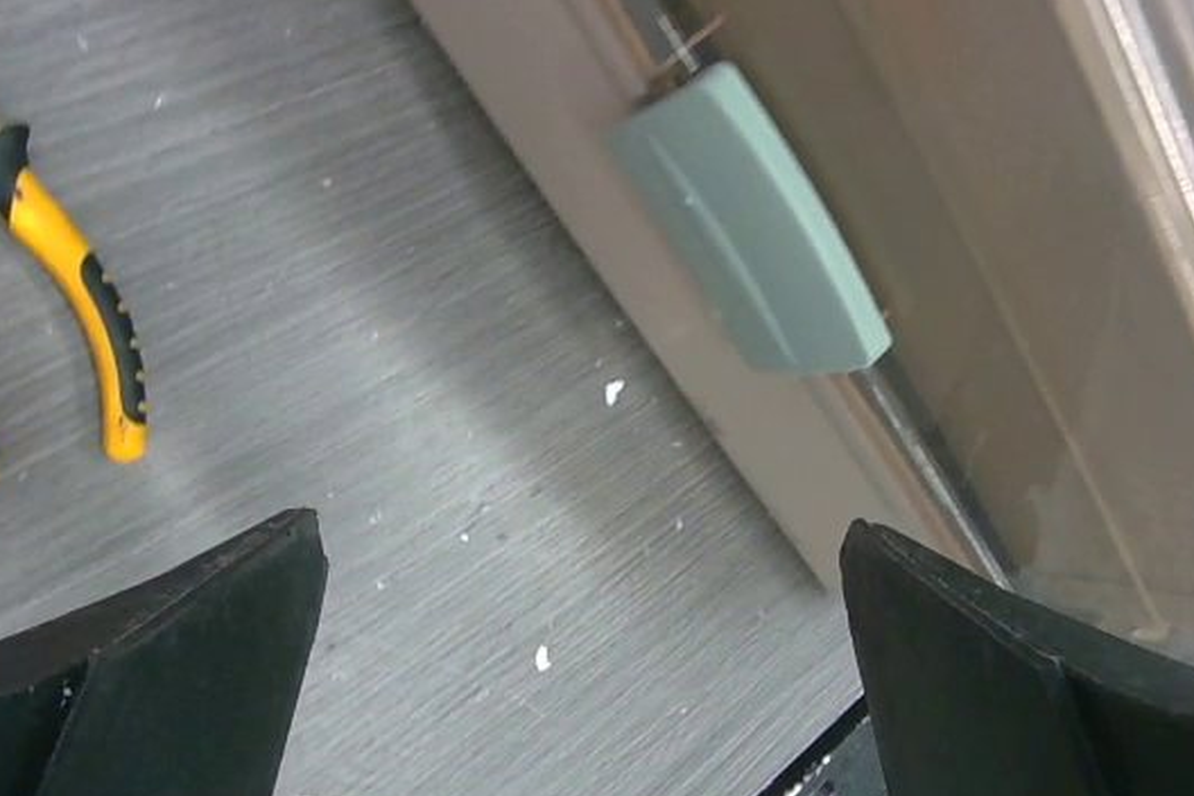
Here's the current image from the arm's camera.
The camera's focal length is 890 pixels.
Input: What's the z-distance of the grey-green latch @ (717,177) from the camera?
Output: 224 millimetres
